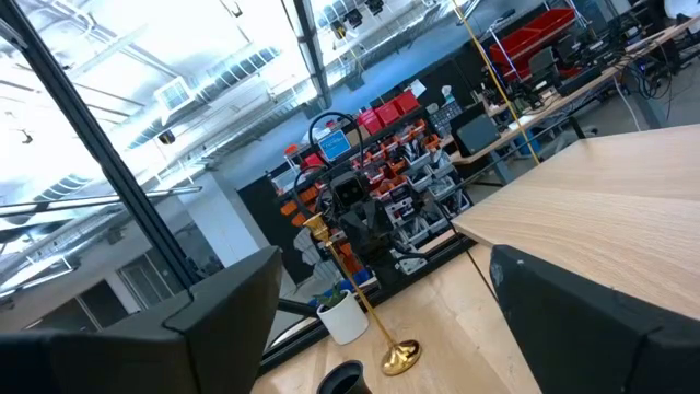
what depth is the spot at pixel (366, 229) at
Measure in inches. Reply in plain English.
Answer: The depth of the spot at pixel (366, 229) is 21.6 inches.
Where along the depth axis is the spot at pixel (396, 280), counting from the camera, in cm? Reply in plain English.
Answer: The range from the camera to the spot at pixel (396, 280) is 73.6 centimetres.
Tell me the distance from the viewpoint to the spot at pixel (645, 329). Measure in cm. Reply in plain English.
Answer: The z-distance from the camera to the spot at pixel (645, 329) is 5.8 centimetres.
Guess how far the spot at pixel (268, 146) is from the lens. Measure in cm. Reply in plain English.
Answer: The spot at pixel (268, 146) lies at roughly 449.3 centimetres from the camera.
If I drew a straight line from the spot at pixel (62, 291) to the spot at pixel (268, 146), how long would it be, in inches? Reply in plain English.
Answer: The segment joining the spot at pixel (62, 291) and the spot at pixel (268, 146) has a length of 116.9 inches.
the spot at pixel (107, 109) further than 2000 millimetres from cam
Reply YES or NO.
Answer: YES.
